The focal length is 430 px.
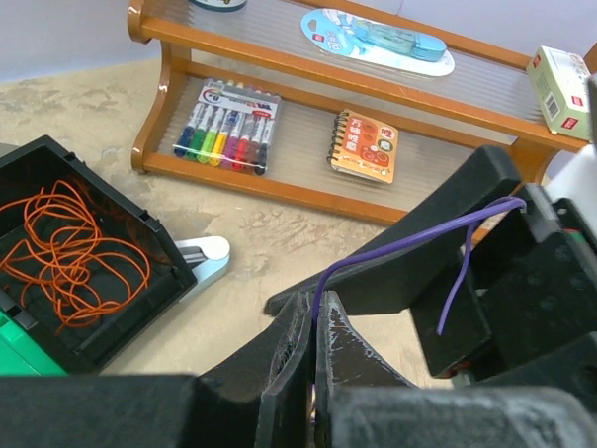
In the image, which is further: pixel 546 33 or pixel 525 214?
pixel 546 33

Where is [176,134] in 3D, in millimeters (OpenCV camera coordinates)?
(-138, -101, 502)

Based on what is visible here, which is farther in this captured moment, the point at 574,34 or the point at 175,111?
the point at 574,34

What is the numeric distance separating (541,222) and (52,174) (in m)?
0.415

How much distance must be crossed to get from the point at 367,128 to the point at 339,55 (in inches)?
6.06

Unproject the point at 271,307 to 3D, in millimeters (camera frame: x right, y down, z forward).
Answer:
(-12, 39, 199)

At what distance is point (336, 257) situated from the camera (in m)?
0.474

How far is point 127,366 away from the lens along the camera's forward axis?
0.377m

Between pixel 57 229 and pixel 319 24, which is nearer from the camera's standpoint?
pixel 57 229

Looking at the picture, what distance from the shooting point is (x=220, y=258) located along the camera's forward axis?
419 mm

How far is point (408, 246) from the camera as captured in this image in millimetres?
169

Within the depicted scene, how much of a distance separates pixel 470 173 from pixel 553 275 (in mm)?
49

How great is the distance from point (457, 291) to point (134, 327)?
0.908ft

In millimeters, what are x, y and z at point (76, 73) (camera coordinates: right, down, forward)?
(-275, -187, 557)

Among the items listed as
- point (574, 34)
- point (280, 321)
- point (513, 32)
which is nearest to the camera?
point (280, 321)

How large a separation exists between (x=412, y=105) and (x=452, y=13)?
1.430 feet

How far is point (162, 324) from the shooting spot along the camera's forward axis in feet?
1.317

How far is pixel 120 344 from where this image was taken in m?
0.352

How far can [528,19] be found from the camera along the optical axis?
2.016 feet

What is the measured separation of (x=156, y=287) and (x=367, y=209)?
0.802ft

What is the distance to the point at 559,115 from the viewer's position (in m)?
0.402

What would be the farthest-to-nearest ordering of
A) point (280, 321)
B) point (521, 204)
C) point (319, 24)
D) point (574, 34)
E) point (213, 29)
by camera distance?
point (574, 34)
point (319, 24)
point (213, 29)
point (521, 204)
point (280, 321)

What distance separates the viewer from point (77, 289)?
399 millimetres
